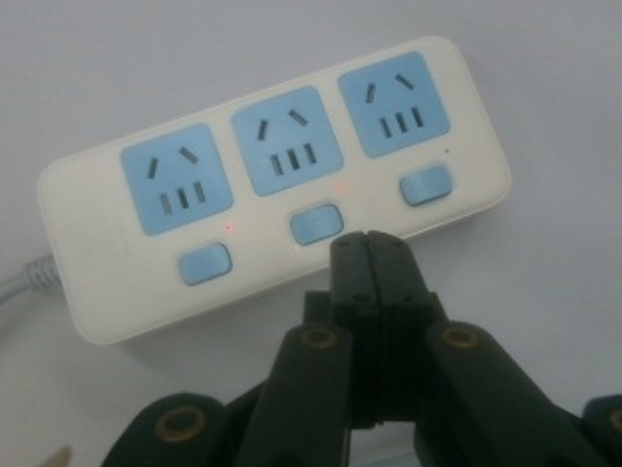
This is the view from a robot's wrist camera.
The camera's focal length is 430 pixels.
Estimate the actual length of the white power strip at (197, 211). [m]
around 0.163 m

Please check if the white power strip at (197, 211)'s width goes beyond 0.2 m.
no

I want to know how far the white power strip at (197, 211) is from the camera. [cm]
around 15.3 cm

